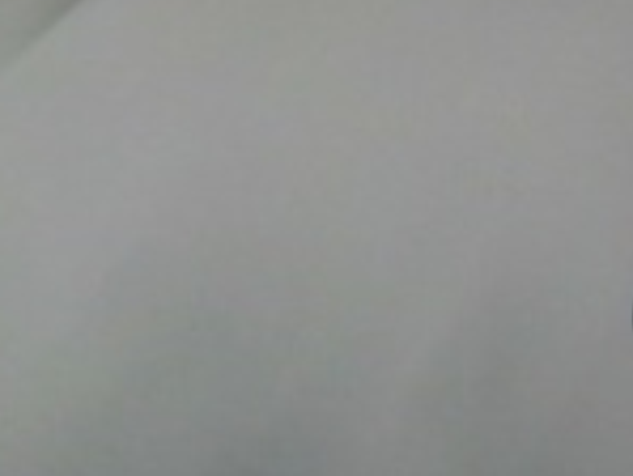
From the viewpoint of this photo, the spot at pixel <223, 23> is 21 cm away.
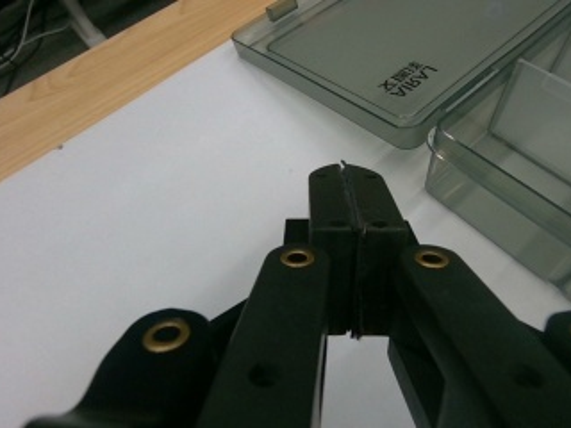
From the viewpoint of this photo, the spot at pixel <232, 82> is 22 cm away.
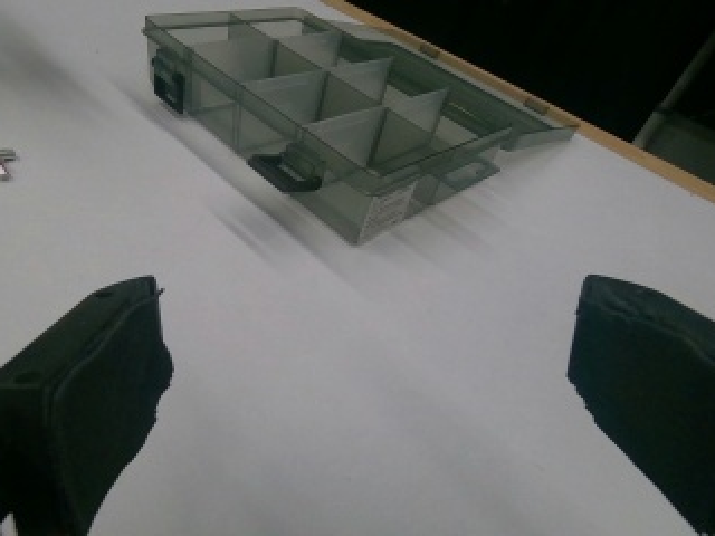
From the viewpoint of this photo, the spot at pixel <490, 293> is 24 cm away.
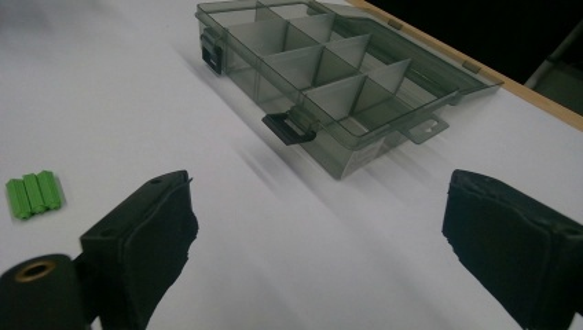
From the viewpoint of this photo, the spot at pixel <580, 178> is 25 cm away.
